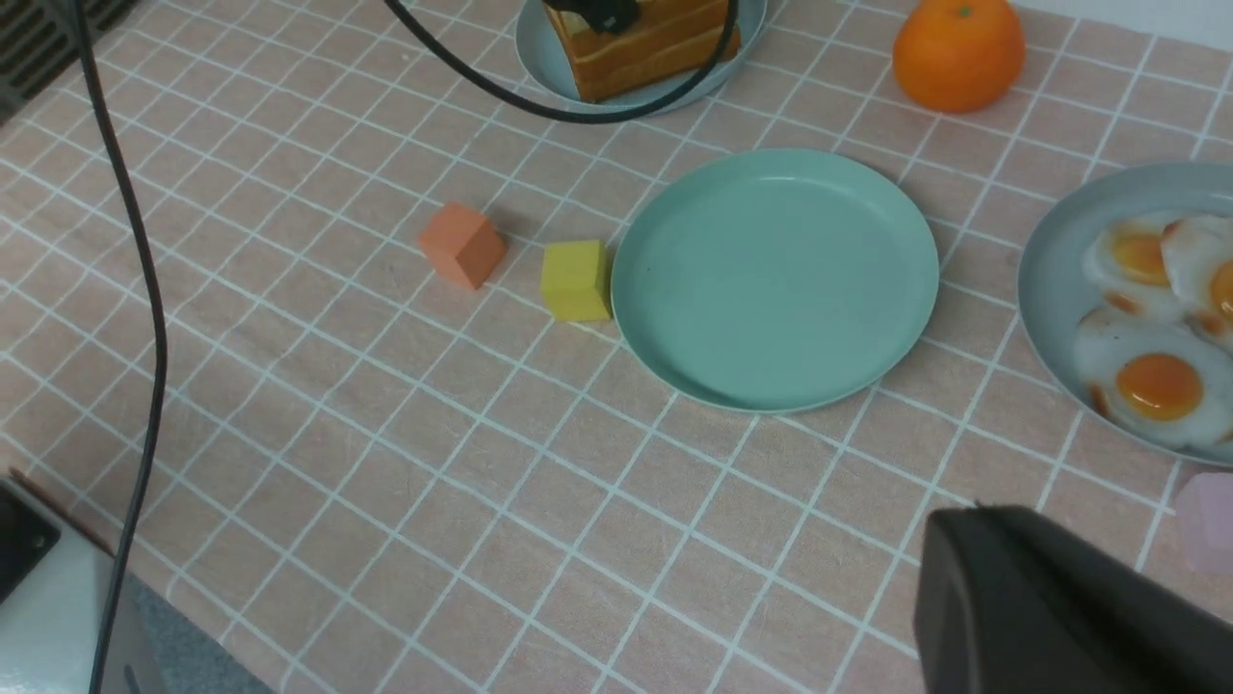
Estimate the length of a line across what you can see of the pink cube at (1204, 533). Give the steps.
True span ≈ 4.4 cm
Opposite edges: (1204, 473), (1204, 572)
Apparent span = 572 - 473 = 99 px
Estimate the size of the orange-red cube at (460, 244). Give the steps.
True span ≈ 4.9 cm
Opposite edges: (430, 220), (493, 269)
Apparent span = sqrt((493 - 430)^2 + (269 - 220)^2) = 80 px
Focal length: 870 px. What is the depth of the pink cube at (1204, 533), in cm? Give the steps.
Depth = focal length * true span / apparent span = 870 * 4.4 / 99 = 38.7 cm
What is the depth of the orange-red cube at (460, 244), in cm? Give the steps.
Depth = focal length * true span / apparent span = 870 * 4.9 / 80 = 53.3 cm
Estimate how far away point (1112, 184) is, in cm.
49.8
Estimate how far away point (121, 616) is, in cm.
50.3
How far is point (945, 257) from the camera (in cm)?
51.3
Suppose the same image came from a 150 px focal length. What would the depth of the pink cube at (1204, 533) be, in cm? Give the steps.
Depth = focal length * true span / apparent span = 150 * 4.4 / 99 = 6.7 cm
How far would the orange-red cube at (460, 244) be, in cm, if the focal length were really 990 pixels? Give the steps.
Depth = focal length * true span / apparent span = 990 * 4.9 / 80 = 60.6 cm
